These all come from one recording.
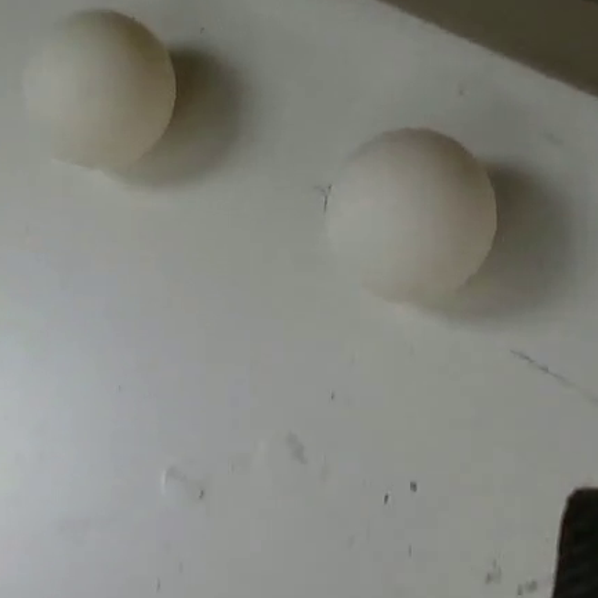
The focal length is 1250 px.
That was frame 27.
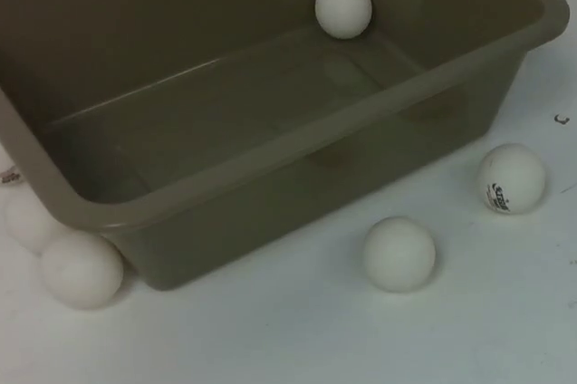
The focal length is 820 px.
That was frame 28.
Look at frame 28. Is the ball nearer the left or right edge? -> right
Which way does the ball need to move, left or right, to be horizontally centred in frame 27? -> right
